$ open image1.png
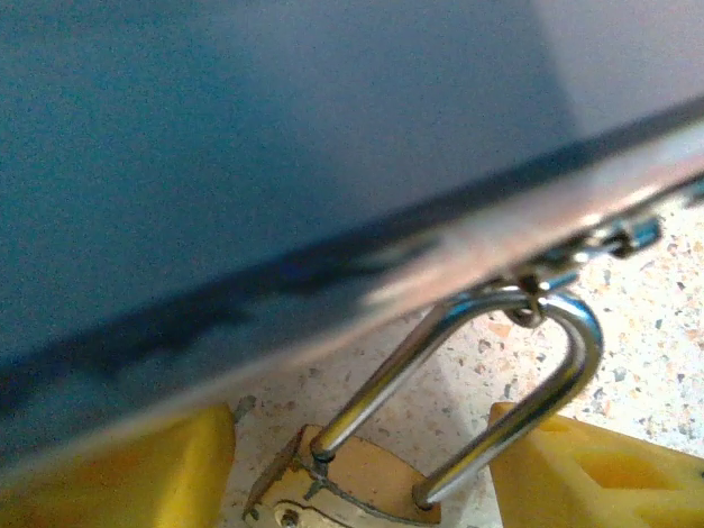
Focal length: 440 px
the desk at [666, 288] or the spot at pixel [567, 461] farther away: The desk at [666, 288]
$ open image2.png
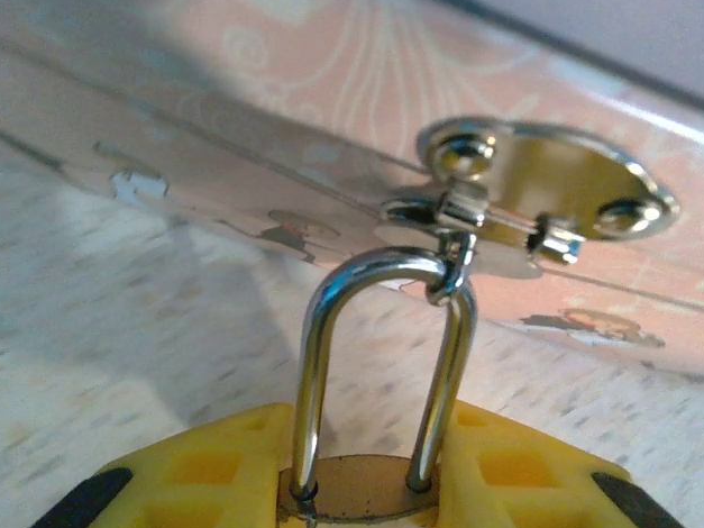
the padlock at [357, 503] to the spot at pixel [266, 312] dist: 0.049 m
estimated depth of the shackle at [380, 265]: 0.058 m
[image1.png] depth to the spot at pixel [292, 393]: 0.099 m
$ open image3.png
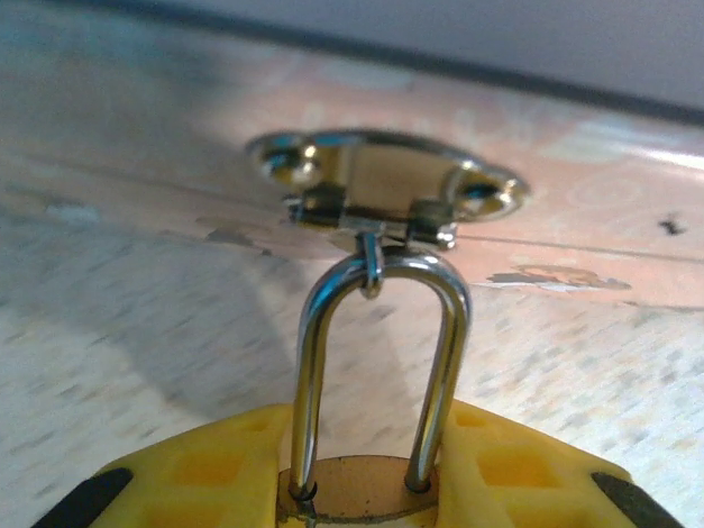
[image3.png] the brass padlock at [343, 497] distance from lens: 0.077 m
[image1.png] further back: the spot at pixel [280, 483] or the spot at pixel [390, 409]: The spot at pixel [390, 409]
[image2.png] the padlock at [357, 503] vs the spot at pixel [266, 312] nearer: The padlock at [357, 503]
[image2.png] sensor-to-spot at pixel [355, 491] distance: 0.075 m
